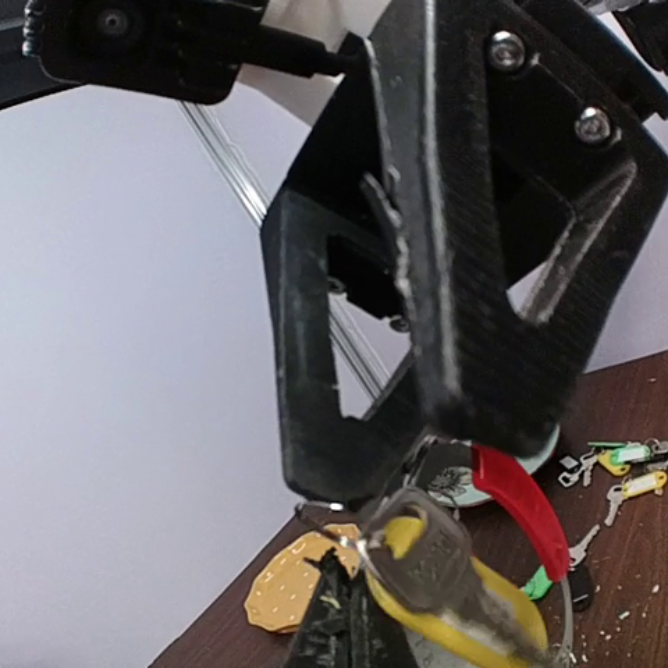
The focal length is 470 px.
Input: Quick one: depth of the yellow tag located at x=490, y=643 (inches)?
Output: About 3.0 inches
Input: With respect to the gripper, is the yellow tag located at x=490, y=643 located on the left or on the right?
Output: Right
